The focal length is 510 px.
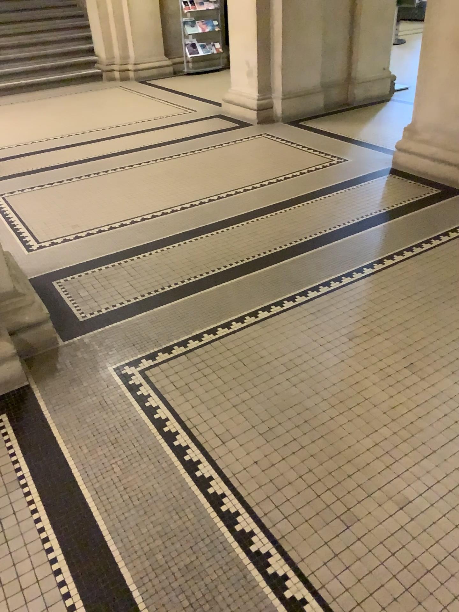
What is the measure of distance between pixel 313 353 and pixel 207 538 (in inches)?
37.6

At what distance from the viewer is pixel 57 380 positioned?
215 centimetres

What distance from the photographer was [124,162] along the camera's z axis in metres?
4.71

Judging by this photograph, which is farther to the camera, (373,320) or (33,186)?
(33,186)

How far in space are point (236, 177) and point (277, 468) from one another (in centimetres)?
297

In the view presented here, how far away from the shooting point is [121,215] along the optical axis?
366 cm

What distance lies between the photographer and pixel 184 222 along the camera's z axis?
11.5 feet

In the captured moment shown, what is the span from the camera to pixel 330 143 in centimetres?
495

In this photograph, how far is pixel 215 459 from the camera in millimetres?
1760

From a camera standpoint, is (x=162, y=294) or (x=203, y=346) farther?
(x=162, y=294)

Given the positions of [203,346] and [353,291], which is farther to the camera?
[353,291]

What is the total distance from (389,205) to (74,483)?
2790 millimetres

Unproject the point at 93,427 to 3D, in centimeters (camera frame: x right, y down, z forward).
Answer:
(-51, 48, 190)

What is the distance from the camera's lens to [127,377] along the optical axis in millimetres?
2145

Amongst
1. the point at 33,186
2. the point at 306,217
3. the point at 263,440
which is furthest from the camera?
the point at 33,186

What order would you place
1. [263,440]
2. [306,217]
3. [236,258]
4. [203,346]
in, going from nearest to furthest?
[263,440] < [203,346] < [236,258] < [306,217]

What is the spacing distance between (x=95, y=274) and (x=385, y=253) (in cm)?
169

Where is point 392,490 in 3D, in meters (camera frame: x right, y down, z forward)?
(0.52, 0.61, 1.62)

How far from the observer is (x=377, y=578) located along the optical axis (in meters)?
1.39

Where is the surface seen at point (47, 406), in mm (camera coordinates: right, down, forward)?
(-718, 425, 2016)

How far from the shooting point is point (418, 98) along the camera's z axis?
385 centimetres

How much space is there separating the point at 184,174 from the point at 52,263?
1662mm

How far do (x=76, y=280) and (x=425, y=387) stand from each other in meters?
1.92
